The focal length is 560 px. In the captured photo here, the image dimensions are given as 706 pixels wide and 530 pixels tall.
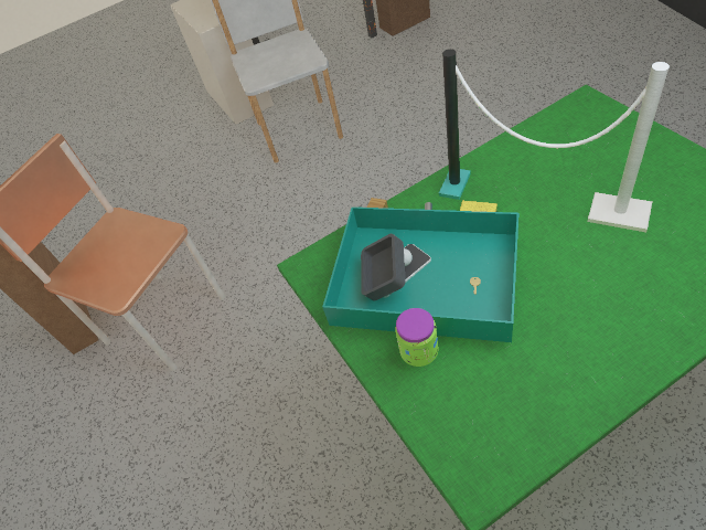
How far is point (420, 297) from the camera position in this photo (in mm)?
1286

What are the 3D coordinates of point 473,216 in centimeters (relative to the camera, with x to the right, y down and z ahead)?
(28.5, -11.3, 133.3)

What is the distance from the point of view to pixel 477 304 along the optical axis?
125.0 cm

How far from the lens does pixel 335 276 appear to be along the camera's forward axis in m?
1.30

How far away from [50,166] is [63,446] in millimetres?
1089

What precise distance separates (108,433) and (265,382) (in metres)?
0.65

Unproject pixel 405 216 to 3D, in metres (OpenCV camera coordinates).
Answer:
(0.128, -0.118, 1.384)

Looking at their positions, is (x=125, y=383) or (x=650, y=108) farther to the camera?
(x=125, y=383)

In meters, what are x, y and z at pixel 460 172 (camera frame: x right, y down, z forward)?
(0.285, -0.244, 1.497)

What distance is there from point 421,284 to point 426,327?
8.36 inches

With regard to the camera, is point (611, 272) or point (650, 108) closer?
point (650, 108)

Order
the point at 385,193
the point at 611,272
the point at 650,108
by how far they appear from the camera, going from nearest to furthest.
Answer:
1. the point at 650,108
2. the point at 611,272
3. the point at 385,193

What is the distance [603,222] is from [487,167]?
1.114 ft

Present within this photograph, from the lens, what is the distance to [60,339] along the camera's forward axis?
2406 millimetres

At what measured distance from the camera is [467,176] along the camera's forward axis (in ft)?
4.87

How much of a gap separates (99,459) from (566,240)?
1.88 m

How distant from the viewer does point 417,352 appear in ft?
3.71

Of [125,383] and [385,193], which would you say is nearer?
[125,383]

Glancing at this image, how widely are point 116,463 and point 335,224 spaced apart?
4.511 feet

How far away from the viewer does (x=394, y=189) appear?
2.80 metres

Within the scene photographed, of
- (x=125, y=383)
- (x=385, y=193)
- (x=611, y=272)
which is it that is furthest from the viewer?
(x=385, y=193)

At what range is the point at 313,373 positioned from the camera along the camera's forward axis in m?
2.24

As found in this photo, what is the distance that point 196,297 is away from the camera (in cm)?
258.5
